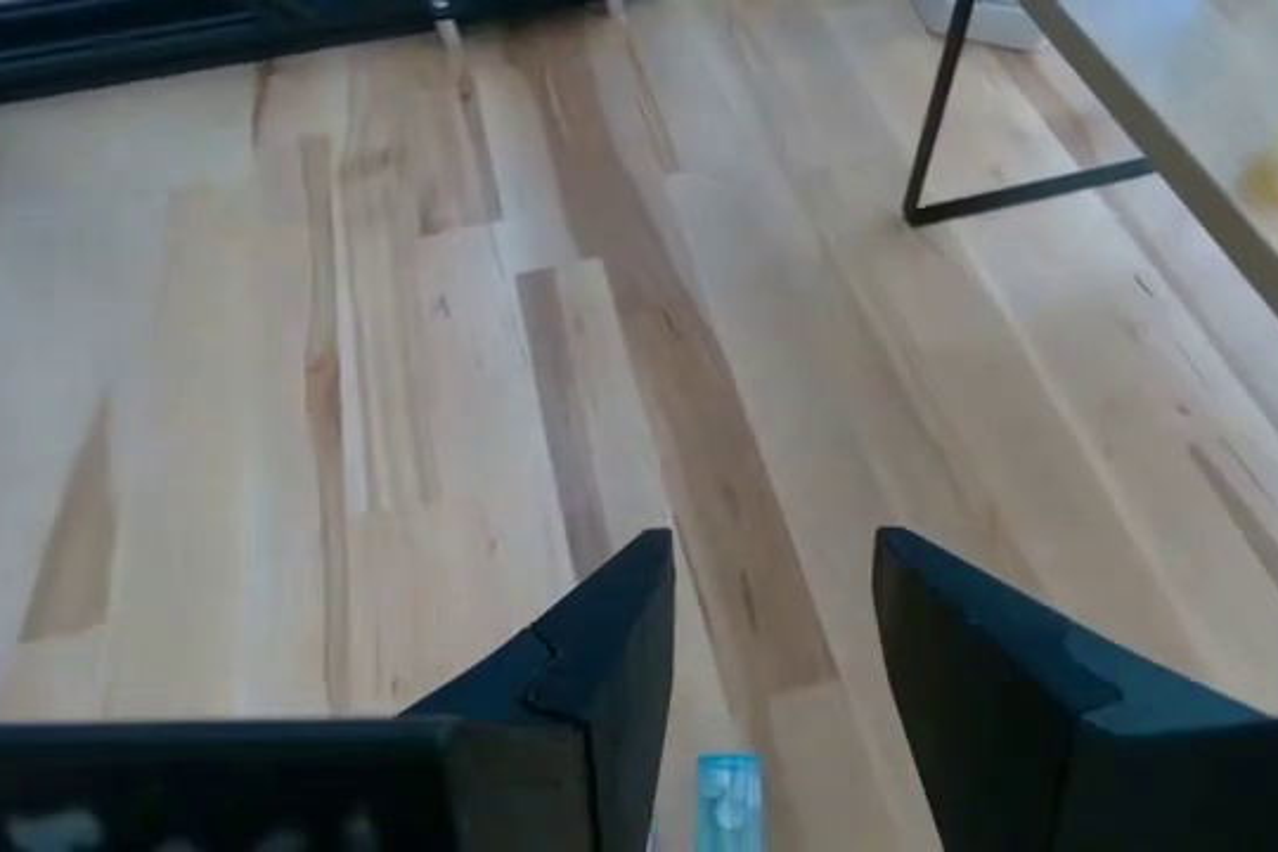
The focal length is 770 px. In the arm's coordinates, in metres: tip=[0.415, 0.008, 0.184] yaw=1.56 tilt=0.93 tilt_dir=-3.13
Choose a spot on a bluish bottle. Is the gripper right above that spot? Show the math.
Bluish bottle: pixel (723, 796)
Where the gripper would land: (763, 764)
Offset right in the picture ≈ -0.014 m
Offset up in the picture ≈ -0.010 m
Picture right, in the arm's axes = (cos(yaw), sin(yaw)) = (cos(1.56), sin(1.56)) = (0.011, 1.000)
Picture up, in the arm's axes = (-sin(yaw), cos(yaw)) = (-1.000, 0.011)
Move = offset right × picture right + offset up × picture up = -0.014 × (0.011, 1.000) + (-0.010) × (-1.000, 0.011) = (0.010, -0.014) m
Target = tip + move = (0.415, 0.008) + (0.010, -0.014) = (0.425, -0.006) m
Length of the move = √(0.010² + (-0.014)²) = 0.017 m
Lined up (within 0.02 m)? 0.017 < 0.02, so yes
